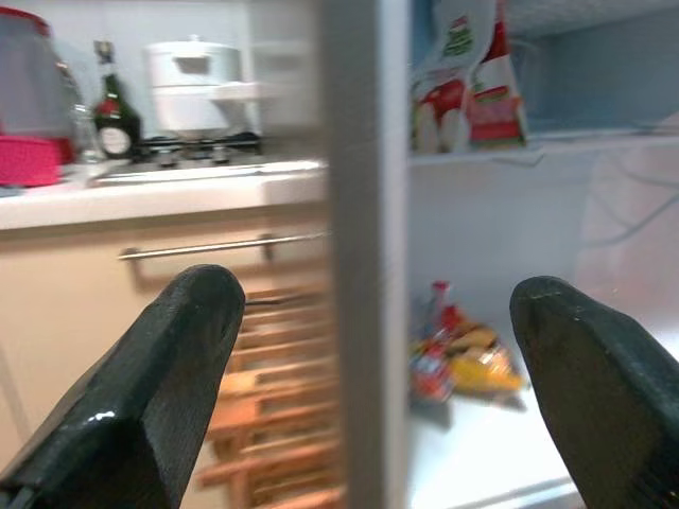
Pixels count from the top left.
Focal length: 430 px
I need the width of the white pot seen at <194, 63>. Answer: 8.1cm
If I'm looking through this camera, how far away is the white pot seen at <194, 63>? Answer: The depth is 81.7cm.
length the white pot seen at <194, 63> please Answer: 16.9cm, roughly.
